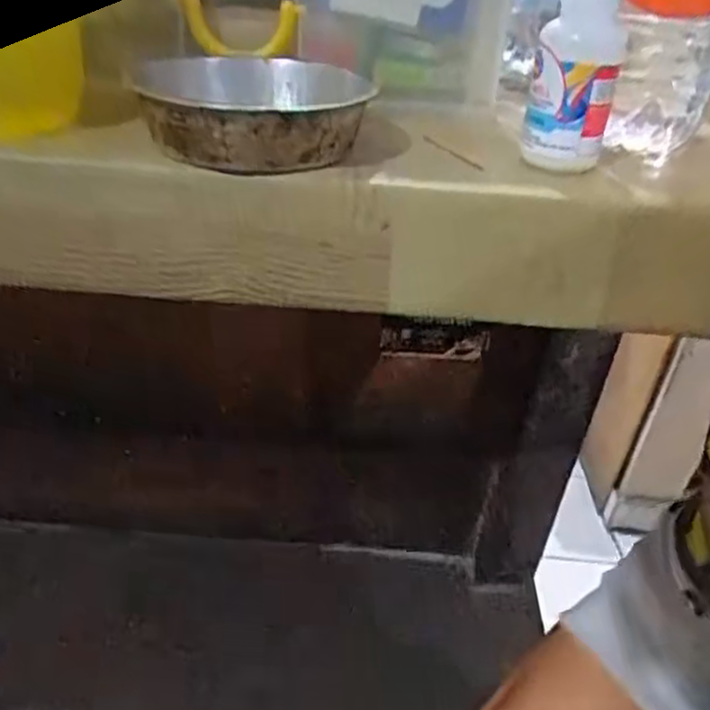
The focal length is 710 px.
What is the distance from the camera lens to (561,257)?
302 mm

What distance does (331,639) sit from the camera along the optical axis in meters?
0.617

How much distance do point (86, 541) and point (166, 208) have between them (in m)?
0.412

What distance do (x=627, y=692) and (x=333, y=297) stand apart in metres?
0.232

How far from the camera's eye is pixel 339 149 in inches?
12.06

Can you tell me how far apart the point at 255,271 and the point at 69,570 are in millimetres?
398

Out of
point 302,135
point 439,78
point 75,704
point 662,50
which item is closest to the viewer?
point 302,135

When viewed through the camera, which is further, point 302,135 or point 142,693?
point 142,693

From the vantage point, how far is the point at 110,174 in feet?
0.960

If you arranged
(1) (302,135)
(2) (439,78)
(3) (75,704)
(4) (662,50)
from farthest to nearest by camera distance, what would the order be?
1. (3) (75,704)
2. (2) (439,78)
3. (4) (662,50)
4. (1) (302,135)

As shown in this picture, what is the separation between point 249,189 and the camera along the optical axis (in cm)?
29.3

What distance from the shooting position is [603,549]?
171.5 cm

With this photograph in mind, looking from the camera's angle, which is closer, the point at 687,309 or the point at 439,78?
the point at 687,309

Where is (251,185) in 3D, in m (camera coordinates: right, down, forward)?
(-0.043, -0.070, 0.292)

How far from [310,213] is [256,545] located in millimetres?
439

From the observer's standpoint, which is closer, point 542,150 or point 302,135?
point 302,135

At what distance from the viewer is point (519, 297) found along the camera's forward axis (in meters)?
0.314

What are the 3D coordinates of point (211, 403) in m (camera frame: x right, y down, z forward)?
(-0.123, 0.041, 0.603)

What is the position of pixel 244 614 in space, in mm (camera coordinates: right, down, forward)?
(-96, 226, 615)

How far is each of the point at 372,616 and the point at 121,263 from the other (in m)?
0.438

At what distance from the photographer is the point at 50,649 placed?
0.558m

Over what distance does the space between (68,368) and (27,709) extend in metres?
0.261

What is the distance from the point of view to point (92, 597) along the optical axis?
1.934 feet
